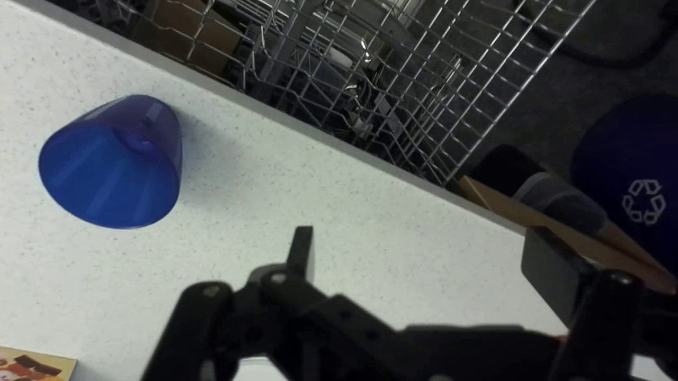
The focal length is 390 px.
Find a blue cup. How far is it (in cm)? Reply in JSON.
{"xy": [109, 163], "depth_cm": 26.4}
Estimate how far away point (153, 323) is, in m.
0.42
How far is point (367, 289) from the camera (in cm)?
44.2
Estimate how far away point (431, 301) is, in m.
0.47
